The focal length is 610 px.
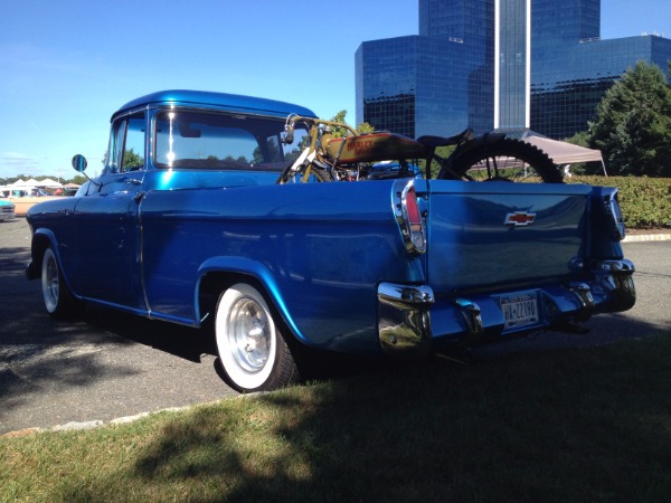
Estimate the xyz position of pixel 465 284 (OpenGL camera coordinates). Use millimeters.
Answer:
(727, -184, -3430)

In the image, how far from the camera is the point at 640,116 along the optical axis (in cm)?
3206

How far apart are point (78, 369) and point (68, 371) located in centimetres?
8

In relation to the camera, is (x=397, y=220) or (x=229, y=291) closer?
(x=397, y=220)

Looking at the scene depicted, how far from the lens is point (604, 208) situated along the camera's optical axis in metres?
4.20

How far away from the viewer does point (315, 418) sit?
331cm

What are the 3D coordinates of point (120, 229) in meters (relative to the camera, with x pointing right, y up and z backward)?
(-1.65, 0.17, -4.71)

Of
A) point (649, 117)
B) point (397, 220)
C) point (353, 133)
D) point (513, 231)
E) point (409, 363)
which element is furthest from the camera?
point (649, 117)

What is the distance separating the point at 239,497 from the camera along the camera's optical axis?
252cm

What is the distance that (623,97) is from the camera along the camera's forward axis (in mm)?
35062

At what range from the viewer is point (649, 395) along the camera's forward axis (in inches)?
142

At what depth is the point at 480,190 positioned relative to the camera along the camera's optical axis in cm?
340

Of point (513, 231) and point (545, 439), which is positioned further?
point (513, 231)

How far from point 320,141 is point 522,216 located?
2140 mm

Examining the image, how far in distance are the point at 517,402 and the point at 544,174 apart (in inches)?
72.9

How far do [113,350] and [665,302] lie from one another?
5925 millimetres

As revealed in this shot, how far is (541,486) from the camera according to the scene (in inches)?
100

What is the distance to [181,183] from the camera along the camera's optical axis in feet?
15.9

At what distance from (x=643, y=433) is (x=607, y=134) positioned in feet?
121

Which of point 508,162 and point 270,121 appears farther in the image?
point 270,121

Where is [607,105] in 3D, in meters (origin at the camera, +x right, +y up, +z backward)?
(16.03, 8.59, -36.19)

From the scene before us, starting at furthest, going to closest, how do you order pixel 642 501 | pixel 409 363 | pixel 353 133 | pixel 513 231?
1. pixel 353 133
2. pixel 409 363
3. pixel 513 231
4. pixel 642 501

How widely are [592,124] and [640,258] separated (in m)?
30.1
